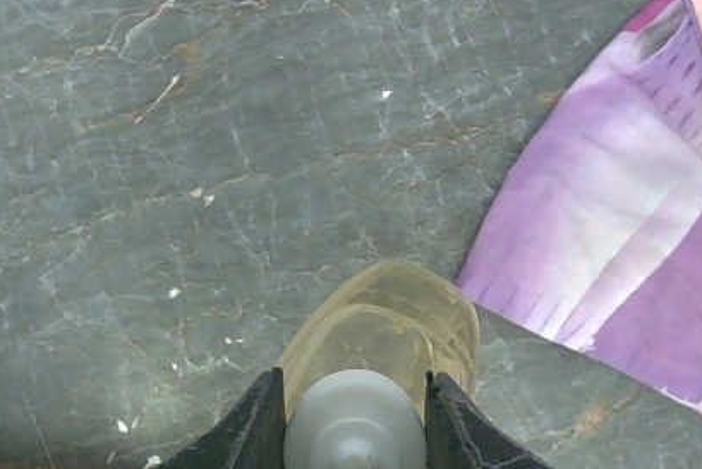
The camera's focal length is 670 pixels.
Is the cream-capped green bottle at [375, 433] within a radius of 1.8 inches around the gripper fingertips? Yes.
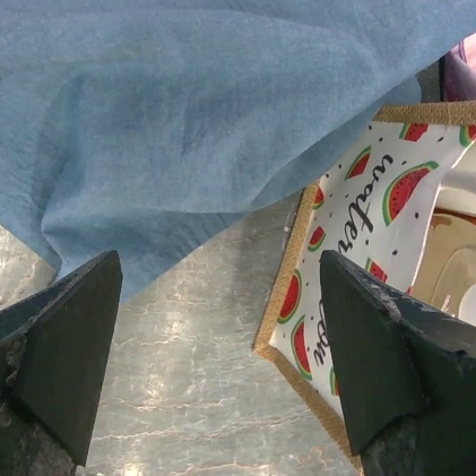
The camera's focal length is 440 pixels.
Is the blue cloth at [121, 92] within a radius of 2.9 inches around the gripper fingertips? No.
